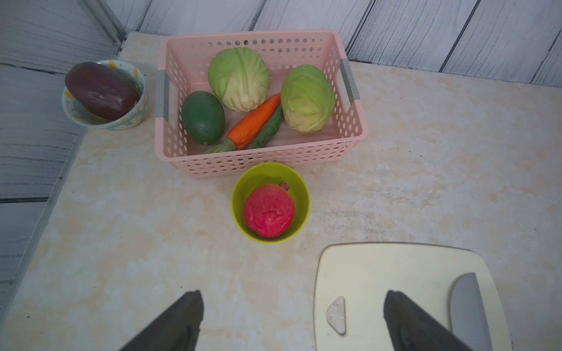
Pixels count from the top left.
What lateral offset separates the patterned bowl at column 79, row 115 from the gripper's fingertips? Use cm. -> Probably 31 centimetres left.
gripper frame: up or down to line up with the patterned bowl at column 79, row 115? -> In the end effector's frame, the vertical direction toward the patterned bowl at column 79, row 115 is up.
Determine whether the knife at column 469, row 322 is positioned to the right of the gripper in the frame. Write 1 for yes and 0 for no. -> 1
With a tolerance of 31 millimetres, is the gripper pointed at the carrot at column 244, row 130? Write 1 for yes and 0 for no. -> 0
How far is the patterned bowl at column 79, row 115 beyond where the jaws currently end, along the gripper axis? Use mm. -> 245 millimetres or so.
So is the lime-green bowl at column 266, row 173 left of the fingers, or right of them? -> I'm going with left.
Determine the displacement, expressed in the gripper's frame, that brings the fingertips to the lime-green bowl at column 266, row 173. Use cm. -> Go 3 centimetres left, 4 centimetres down and 21 centimetres forward.
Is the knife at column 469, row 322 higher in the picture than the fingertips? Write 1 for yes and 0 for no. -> 0.
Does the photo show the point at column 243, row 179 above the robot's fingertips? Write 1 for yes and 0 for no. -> 1.
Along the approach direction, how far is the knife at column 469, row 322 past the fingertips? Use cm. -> About 11 centimetres, forward only.
